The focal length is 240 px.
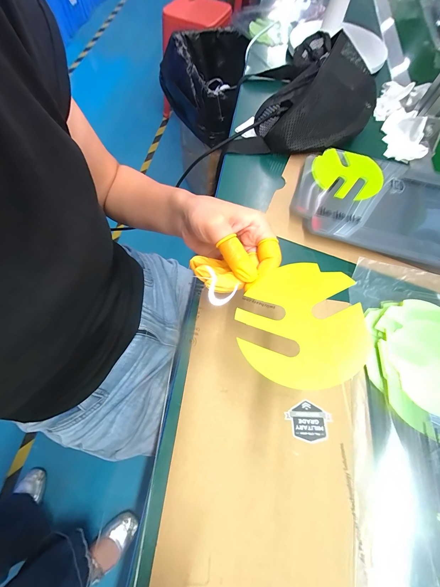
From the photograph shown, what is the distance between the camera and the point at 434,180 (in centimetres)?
34.4

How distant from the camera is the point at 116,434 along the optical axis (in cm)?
36.2

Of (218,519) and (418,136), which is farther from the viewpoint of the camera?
(418,136)

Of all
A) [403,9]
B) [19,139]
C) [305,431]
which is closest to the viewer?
[305,431]

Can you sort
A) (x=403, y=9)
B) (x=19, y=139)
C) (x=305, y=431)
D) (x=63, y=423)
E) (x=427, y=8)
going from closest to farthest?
(x=305, y=431), (x=19, y=139), (x=63, y=423), (x=427, y=8), (x=403, y=9)

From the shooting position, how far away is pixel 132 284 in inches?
13.91

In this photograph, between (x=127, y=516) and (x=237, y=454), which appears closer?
(x=237, y=454)

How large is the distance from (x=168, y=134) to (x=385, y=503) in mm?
2135

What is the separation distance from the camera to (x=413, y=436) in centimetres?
22.5

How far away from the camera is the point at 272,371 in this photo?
16.5 centimetres

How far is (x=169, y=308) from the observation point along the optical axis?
43.7cm

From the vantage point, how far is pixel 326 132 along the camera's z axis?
36.9cm

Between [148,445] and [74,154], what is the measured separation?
403mm

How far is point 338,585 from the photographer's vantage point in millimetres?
190

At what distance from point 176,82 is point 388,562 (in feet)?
3.867

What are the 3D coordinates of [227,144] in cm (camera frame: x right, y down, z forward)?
(1.3, -24.2, 38.9)

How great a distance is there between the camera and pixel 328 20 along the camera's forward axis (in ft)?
1.923

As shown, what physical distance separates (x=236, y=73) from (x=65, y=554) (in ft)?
5.446

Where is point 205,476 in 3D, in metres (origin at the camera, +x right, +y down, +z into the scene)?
(-0.013, 0.164, 0.215)

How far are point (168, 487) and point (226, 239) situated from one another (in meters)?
0.221

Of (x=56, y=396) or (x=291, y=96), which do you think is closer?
(x=56, y=396)

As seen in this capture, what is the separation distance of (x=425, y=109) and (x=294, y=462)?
0.635 metres

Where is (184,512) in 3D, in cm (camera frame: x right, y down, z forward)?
(-3.1, 18.7, 20.5)
